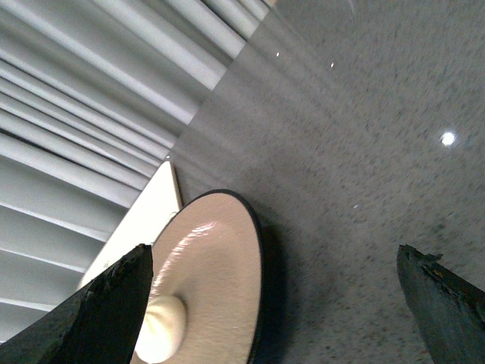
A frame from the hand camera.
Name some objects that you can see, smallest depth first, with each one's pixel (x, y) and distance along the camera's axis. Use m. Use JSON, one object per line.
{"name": "cream round object", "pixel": [163, 328], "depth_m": 0.268}
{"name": "beige plate", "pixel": [208, 257], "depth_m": 0.309}
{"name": "white radiator", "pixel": [95, 95], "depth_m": 0.577}

